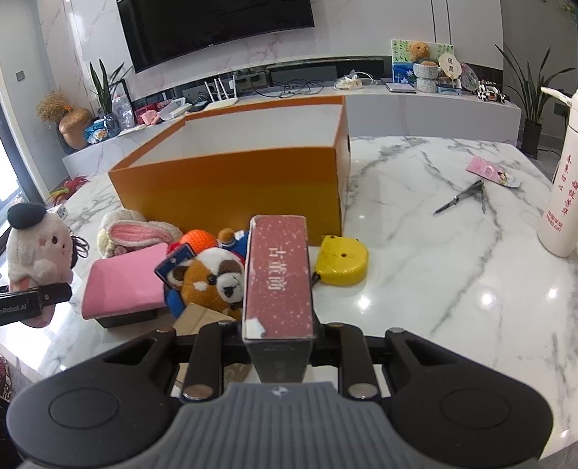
[request] Can you measure the point at 107,51 to the point at 162,54 in metres? Number only.
[reply] 0.60
[request] Give me the difference in range between the point at 162,54 and the point at 465,335, the first being farther. Use metres. Number only.
[reply] 1.18
[request] In this picture, how far from the camera is the point at 235,295 in metres? Number only.
[reply] 0.22
[request] For the point at 46,226 and the point at 107,51, which is farther from the camera?
[reply] point at 107,51
